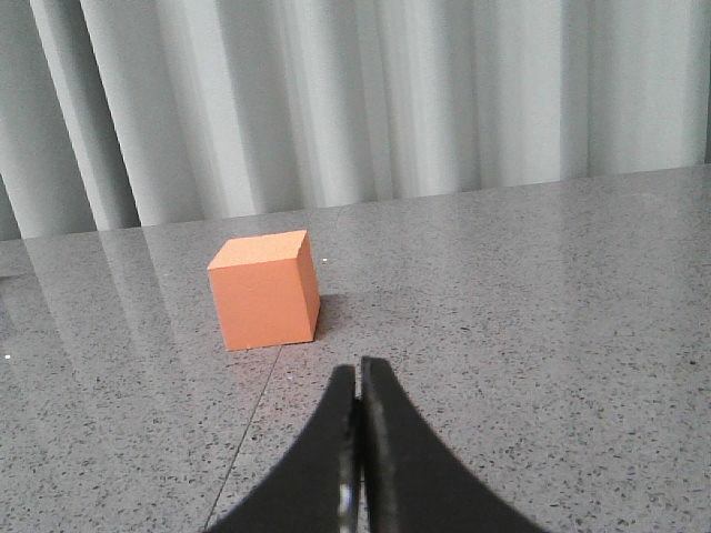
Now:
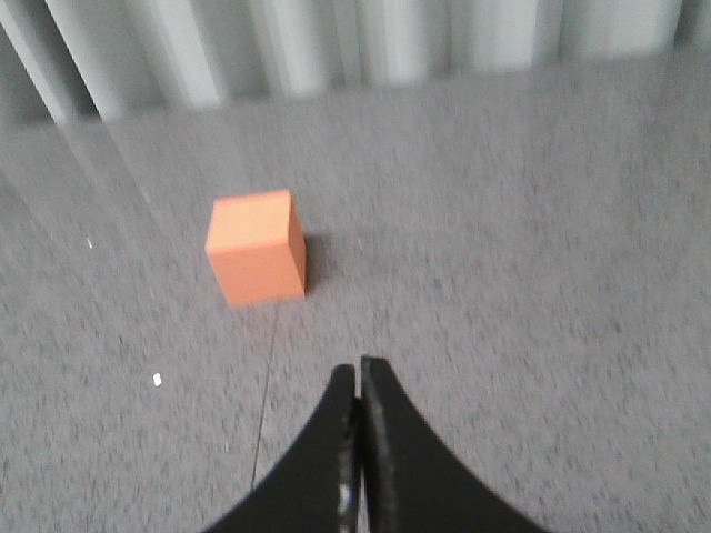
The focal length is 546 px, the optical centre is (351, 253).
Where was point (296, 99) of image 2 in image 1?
[327, 207]
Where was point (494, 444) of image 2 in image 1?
[542, 477]
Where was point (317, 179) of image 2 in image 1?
[340, 257]
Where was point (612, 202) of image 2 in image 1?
[665, 265]
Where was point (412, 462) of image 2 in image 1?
on the gripper
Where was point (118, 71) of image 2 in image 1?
[165, 185]
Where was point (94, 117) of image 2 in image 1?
[136, 226]
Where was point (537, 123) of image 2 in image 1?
[572, 215]
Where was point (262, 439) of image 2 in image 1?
[234, 470]
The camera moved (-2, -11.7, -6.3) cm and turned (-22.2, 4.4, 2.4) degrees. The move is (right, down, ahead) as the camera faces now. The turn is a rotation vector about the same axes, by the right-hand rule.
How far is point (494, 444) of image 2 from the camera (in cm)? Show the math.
Match in image 1: (542, 477)
Lens distortion: small
Without the rotation = (542, 477) rotated by (22.2, -4.4, -2.4) degrees = (488, 245)
Parallax in y = 245 - 444 = -199 px
Pixels from centre = 245 - 253 = -8 px
Depth = (focal length × move down - pixels from centre × move ahead) / parallax = (546 × (-11.7) - (-8) × (-6.3)) / (-199) = (-6388.2 - 50.4) / (-199) = -6438.6 / (-199) = 32.4 cm
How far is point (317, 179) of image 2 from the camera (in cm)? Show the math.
Match in image 1: (340, 257)
Lens distortion: small
Without the rotation = (340, 257) rotated by (22.2, -4.4, -2.4) degrees = (290, 36)
Parallax in y = 36 - 179 = -143 px
Pixels from centre = 36 - 253 = -217 px
Depth = (focal length × move down - pixels from centre × move ahead) / parallax = (546 × (-11.7) - (-217) × (-6.3)) / (-143) = (-6388.2 - 1367.1) / (-143) = -7755.3 / (-143) = 54.2 cm
